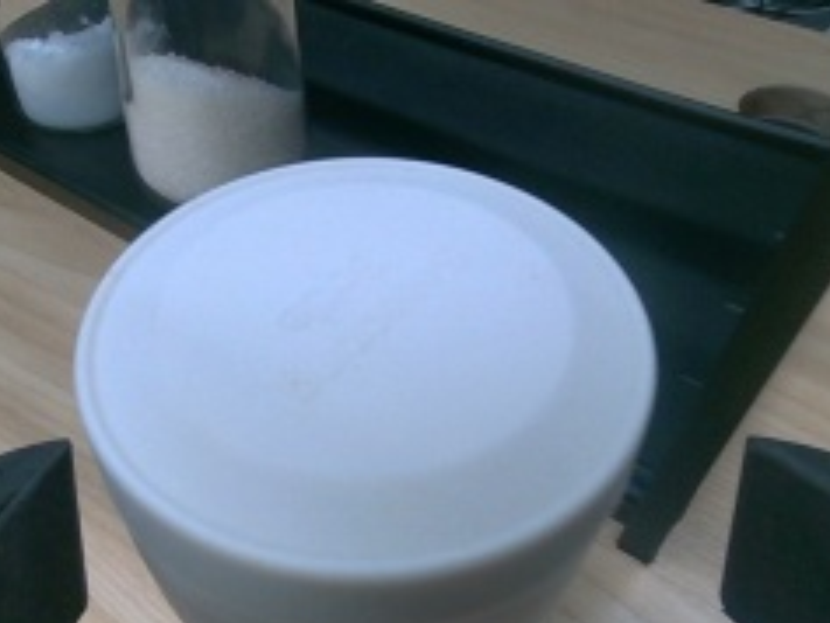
If a laser pointer's dot moved from the white lid to the shaker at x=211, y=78 on a screen displaying this picture, would it travel left or right?
Left
Which direction, right or left, in the image should the white lid be carried to place it onto the shaker?
Left
